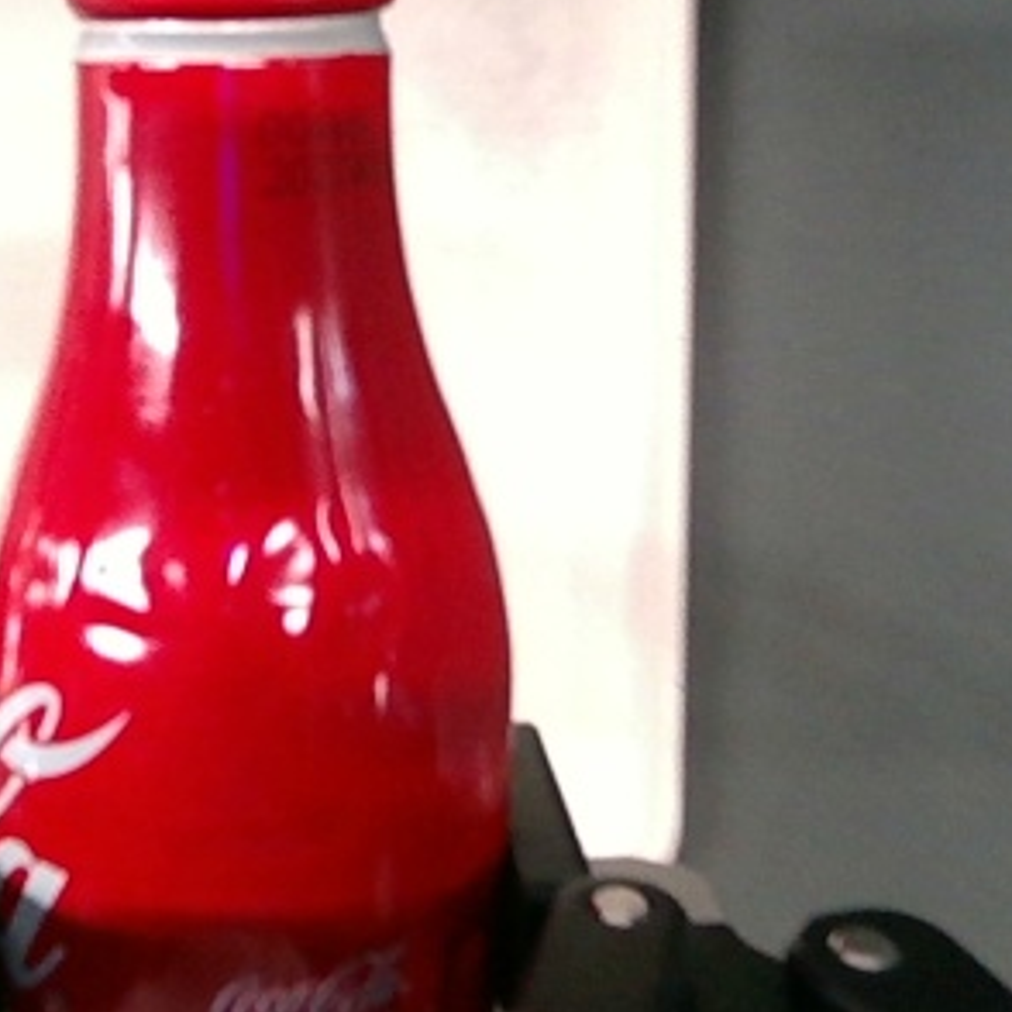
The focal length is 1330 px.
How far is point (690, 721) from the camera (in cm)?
28.1
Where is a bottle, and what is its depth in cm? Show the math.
Pixel: (249, 666)
Opposite edges: (22, 462), (462, 462)
Apparent size = 462 − 22 = 440 px
Actual size ≈ 3.8 cm
Depth = focal length × actual size / apparent size = 1330 × 3.8 / 440 = 11.5 cm
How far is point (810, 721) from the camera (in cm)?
27.5
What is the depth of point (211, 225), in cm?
10.4
